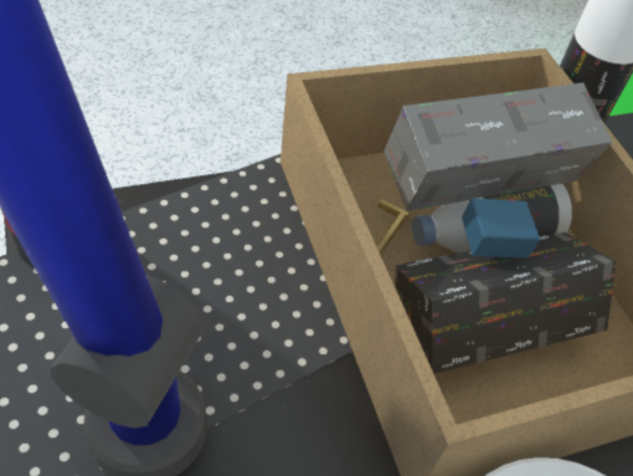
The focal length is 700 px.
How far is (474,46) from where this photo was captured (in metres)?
2.428

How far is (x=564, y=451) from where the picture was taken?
58.0 cm

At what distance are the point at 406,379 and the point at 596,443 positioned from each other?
20.6cm

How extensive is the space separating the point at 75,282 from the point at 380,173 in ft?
1.534

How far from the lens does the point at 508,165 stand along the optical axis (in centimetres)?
63.7

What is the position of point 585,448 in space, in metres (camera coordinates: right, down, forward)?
(0.236, 0.184, 0.594)

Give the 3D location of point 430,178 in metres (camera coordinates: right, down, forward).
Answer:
(0.101, -0.053, 0.616)

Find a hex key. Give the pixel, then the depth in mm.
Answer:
(394, 225), 730 mm

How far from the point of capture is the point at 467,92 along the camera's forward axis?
2.547 feet

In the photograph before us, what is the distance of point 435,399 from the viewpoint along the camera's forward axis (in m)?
0.483

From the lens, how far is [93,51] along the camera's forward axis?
2.189 meters

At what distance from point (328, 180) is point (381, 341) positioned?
15.6 cm

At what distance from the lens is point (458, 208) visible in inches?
26.88

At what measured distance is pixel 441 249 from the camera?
0.727 meters

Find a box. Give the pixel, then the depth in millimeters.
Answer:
(494, 144), 628 millimeters
